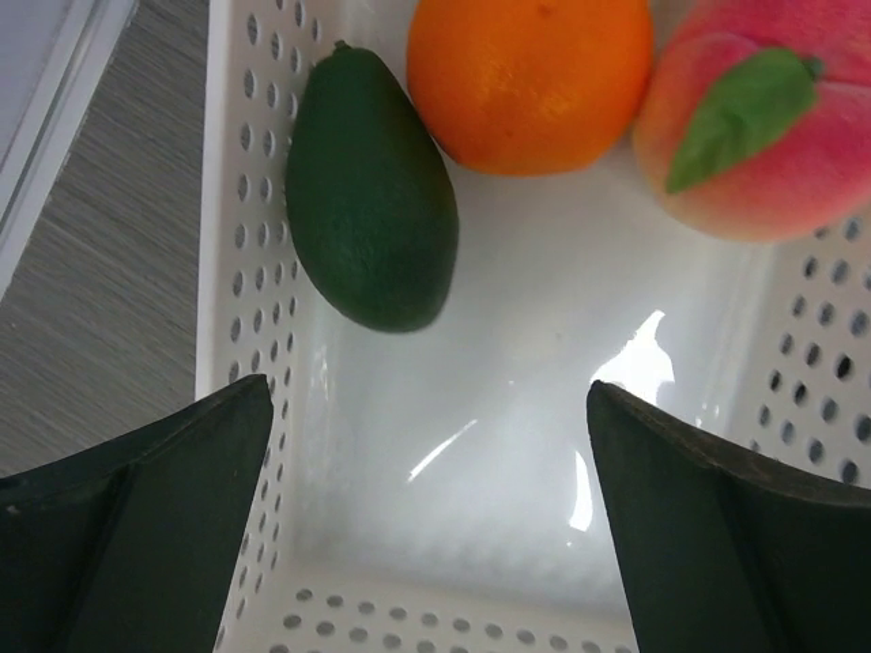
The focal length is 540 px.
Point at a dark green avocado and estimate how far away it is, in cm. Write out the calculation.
Position in the image: (373, 221)
Opposite edges: (372, 52), (372, 328)
Span in the image = 328 − 52 = 276 px
Actual span ≈ 9.4 cm
Distance from the camera = focal length × actual span ÷ span in the image = 540 × 9.4 ÷ 276 = 18.4 cm
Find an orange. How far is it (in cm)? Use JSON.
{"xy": [524, 87], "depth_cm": 14.9}
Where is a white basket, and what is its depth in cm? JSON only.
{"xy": [428, 513], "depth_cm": 25.2}
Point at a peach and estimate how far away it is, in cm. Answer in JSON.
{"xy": [806, 182], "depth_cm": 14.4}
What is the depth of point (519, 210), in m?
0.217
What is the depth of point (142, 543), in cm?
8.4
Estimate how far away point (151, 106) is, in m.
0.226
